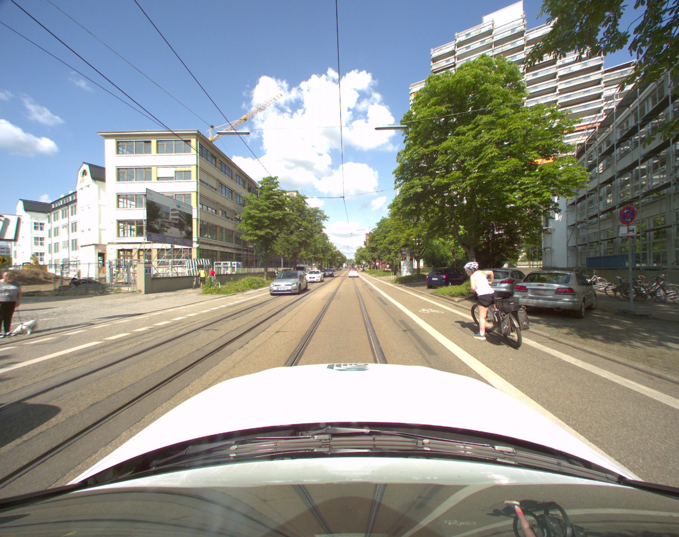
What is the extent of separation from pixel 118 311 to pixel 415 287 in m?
17.3

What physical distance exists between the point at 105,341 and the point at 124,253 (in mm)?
41069

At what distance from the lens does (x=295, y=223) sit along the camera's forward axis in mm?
37722

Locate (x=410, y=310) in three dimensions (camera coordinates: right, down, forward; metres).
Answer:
(2.35, 1.53, 9.04)

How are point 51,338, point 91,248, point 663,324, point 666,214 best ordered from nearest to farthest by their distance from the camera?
1. point 51,338
2. point 663,324
3. point 666,214
4. point 91,248

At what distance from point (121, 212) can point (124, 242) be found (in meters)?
4.33

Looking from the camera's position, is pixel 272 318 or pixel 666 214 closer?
pixel 272 318

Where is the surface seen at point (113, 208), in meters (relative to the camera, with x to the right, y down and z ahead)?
(-33.23, -8.30, 36.60)

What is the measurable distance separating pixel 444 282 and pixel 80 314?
18248mm

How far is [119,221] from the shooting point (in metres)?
37.6

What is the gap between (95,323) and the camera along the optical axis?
7.95 m

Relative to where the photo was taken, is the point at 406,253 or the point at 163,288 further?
the point at 406,253

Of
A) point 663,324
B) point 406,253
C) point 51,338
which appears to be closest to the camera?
point 51,338

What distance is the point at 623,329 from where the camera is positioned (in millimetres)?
6110

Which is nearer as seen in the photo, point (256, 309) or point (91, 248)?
point (256, 309)

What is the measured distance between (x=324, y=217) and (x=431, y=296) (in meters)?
28.4

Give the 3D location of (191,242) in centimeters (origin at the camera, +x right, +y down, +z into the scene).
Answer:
(-1302, -205, 2161)

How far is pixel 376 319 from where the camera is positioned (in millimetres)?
7478

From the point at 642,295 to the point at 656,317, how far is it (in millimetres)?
4391

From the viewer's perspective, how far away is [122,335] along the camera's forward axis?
6033mm

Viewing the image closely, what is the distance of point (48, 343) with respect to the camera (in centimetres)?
549

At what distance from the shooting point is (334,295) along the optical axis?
48.3 feet

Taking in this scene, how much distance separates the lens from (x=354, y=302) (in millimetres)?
10960
